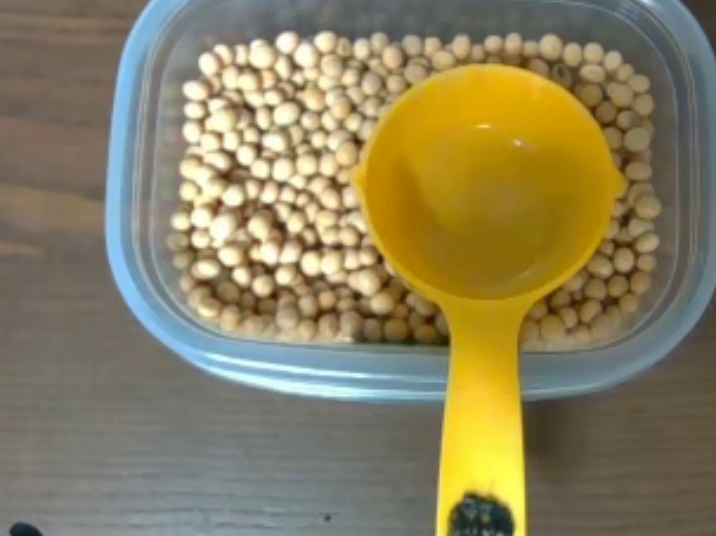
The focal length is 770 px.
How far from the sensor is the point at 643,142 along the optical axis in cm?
21.1

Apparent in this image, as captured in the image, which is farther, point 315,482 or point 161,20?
point 315,482

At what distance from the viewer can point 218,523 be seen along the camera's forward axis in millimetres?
261

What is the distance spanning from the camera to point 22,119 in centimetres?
28.8

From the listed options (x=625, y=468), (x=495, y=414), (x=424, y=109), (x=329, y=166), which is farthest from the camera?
(x=625, y=468)

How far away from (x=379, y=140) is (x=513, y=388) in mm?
72

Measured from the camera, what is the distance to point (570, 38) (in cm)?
22.0

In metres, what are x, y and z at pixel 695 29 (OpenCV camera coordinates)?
(0.088, -0.062, 0.195)

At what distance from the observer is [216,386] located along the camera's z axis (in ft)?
0.88

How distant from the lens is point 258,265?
22.2 cm

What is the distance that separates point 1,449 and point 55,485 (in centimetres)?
2.3

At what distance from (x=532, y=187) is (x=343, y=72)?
0.07 meters

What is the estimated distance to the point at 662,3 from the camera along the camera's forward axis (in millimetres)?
198

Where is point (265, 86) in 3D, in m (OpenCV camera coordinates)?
(-0.026, -0.053, 0.232)

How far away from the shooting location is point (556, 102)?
0.654ft

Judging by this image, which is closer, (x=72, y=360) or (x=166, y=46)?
(x=166, y=46)

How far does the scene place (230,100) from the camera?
0.23m

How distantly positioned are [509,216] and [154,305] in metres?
0.10

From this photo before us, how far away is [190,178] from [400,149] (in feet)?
0.20

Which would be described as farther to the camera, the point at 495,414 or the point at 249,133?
the point at 249,133

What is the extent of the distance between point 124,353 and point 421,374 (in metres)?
0.13

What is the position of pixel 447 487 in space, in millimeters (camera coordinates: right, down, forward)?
(22, 53, 181)

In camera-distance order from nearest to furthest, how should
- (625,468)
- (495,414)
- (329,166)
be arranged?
(495,414) → (329,166) → (625,468)
